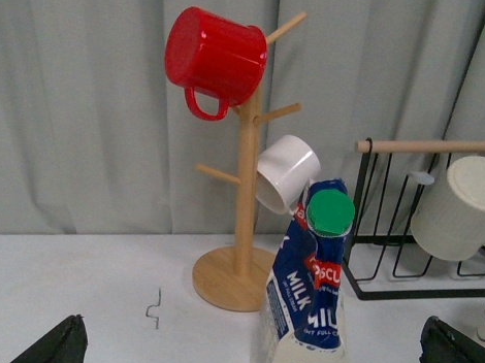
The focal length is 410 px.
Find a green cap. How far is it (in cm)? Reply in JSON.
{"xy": [330, 208], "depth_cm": 26.6}
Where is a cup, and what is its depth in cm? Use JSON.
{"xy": [216, 57], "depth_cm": 34.4}
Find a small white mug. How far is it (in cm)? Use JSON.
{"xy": [478, 195], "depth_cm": 40.7}
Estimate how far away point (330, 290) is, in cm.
27.8
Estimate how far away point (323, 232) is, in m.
0.264
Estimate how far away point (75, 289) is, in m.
0.518
